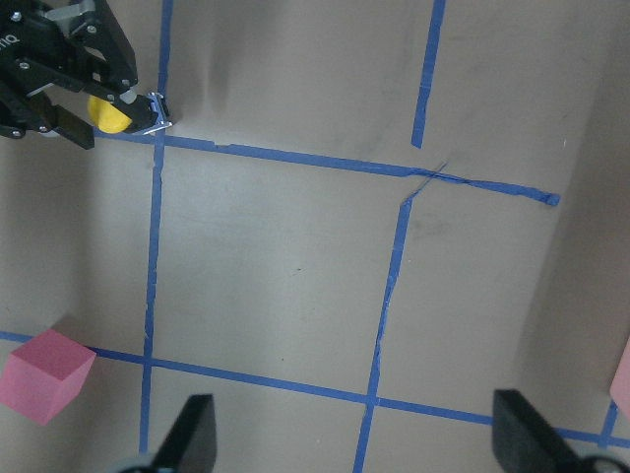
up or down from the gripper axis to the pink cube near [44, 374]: down
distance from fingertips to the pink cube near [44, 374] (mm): 402
